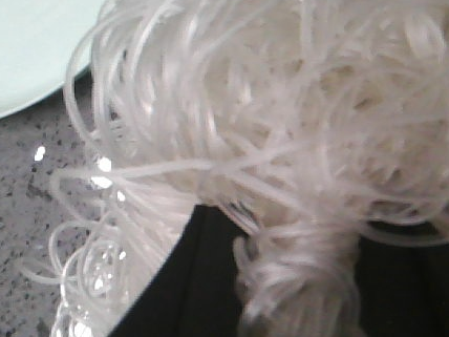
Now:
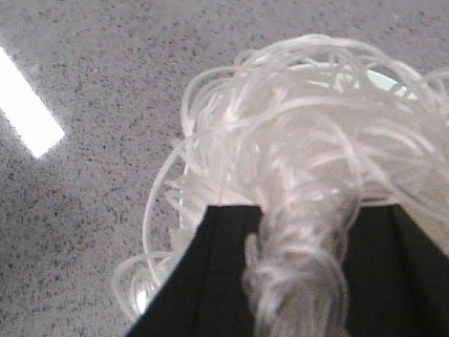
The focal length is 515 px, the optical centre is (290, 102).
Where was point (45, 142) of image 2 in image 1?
out of view
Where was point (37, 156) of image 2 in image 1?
out of view
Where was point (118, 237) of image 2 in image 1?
out of view
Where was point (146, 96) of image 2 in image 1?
out of view
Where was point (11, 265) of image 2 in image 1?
out of view
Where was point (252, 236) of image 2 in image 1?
on the gripper
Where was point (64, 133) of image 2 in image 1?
out of view
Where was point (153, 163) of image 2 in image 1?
out of view
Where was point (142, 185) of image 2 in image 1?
out of view
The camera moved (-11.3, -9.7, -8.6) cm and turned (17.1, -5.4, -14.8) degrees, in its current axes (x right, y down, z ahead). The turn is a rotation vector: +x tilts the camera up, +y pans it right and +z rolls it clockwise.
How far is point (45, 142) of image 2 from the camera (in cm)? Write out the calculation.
Same point in image 1: out of view, so can't triangulate
Depth by eye: about 39.9 cm
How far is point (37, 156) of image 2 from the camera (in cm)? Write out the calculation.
Same point in image 1: out of view, so can't triangulate
Depth by eye: about 39.4 cm
